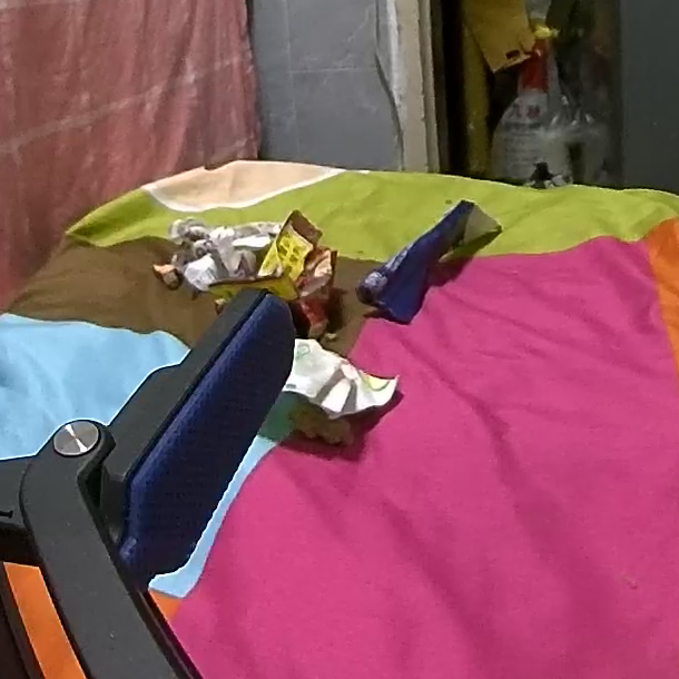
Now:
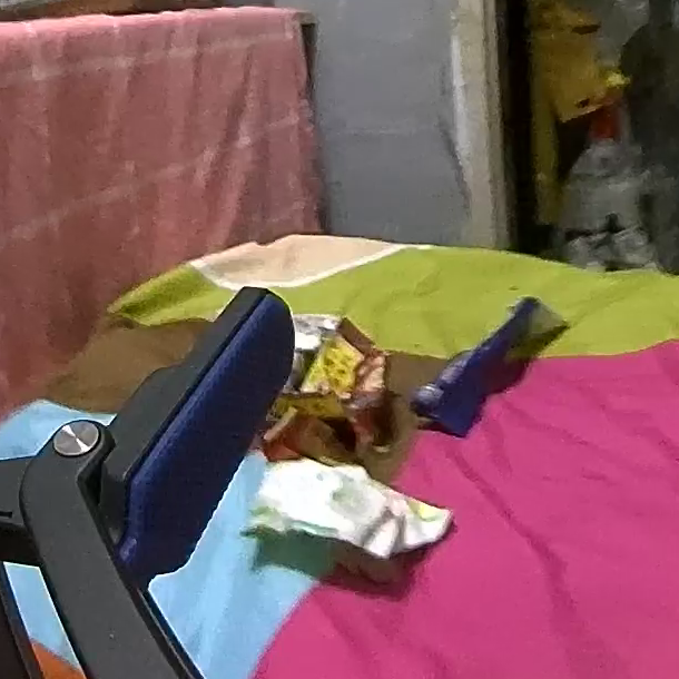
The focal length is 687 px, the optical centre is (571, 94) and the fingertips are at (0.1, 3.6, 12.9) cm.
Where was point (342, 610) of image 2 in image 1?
[301, 470]
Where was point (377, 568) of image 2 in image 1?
[332, 430]
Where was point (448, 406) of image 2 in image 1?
[392, 293]
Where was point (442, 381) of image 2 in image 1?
[386, 269]
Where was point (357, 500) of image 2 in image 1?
[313, 361]
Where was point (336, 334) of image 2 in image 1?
[286, 227]
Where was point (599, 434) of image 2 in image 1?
[534, 316]
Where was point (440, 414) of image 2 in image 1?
[385, 301]
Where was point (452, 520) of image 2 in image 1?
[400, 387]
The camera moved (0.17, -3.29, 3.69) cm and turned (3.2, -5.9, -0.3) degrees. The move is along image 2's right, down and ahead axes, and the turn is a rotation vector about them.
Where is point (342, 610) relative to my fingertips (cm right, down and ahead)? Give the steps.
In image 1: (301, 470)
Lens distortion: too large to triangulate
Depth by eye ≈ 19.7 cm
Right of the camera ≈ -8.8 cm
Down from the camera ≈ 19.9 cm
From the fingertips = (right, down, depth) - fingertips = (-8.8, 19.9, 19.7) - (0.1, 3.6, 12.9) = (-8.9, 16.3, 6.8) cm
Between the fingers? no
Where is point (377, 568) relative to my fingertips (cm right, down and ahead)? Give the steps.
In image 1: (332, 430)
Lens distortion: too large to triangulate
Depth by eye ≈ 21.6 cm
Right of the camera ≈ -7.7 cm
Down from the camera ≈ 18.8 cm
From the fingertips = (right, down, depth) - fingertips = (-7.7, 18.8, 21.6) - (0.1, 3.6, 12.9) = (-7.8, 15.2, 8.7) cm
Between the fingers? no
